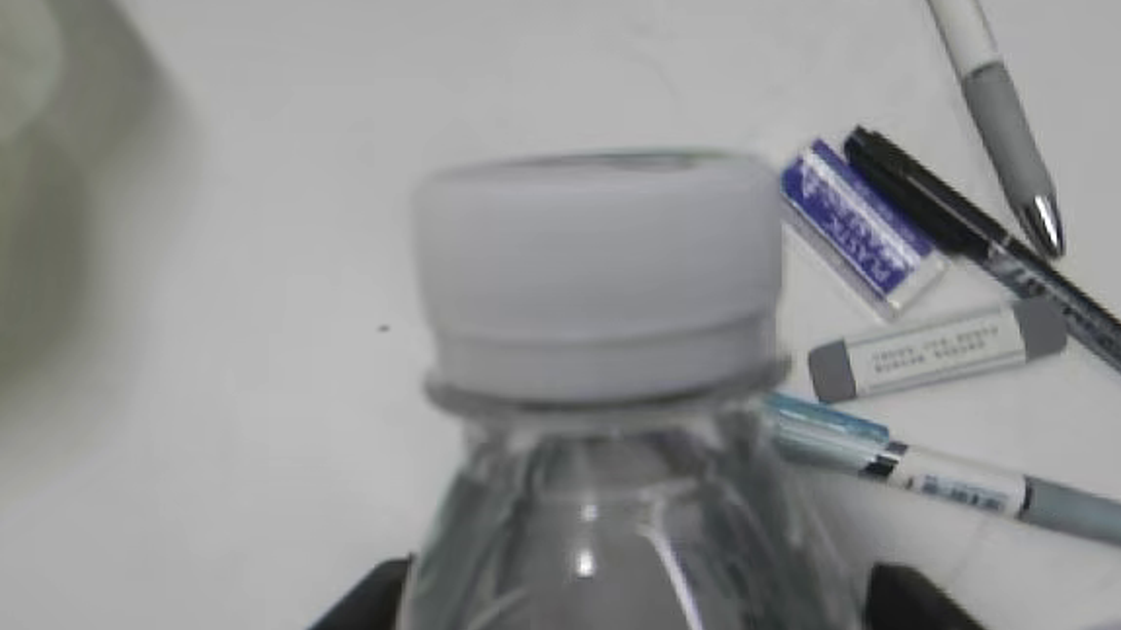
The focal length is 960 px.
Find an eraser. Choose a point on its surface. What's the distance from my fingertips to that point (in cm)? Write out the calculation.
Where the fingertips would meet: at (642, 626), depth ≈ 12.0 cm
Eraser: at (886, 260), depth ≈ 25.2 cm
Forward = object depth − fingertip depth = 25.2 − 12.0 = 13.2 cm
Right of the fingertips ≈ 6.7 cm
Down from the fingertips ≈ -6.2 cm
Straight-line distance = √(forward² + right² + down²) = √(13.2² + 6.7² + (-6.2)²) = 16.0 cm
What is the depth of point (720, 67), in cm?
26.1
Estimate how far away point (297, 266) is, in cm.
25.2
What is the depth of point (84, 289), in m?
0.249
